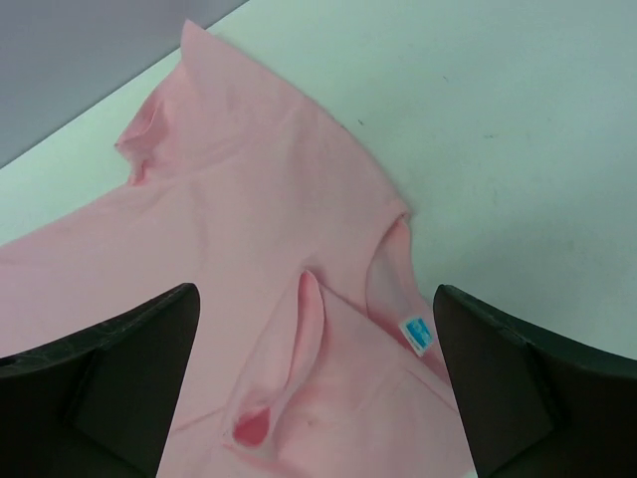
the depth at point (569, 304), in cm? 28.1 cm from the camera.
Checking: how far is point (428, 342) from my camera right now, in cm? Close to 29.6 cm.
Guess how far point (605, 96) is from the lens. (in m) Close to 0.298 m.
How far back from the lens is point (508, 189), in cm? Looks like 30.2 cm.
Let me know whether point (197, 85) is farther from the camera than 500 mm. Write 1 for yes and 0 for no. 0
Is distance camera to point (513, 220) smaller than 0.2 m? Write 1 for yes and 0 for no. 0
